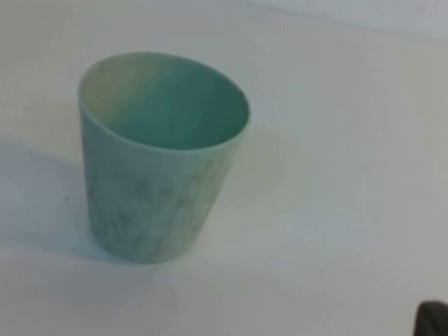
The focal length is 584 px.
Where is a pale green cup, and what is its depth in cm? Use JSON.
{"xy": [159, 155], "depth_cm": 24.0}
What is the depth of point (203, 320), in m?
0.289
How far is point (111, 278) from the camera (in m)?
0.297
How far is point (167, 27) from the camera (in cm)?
51.3
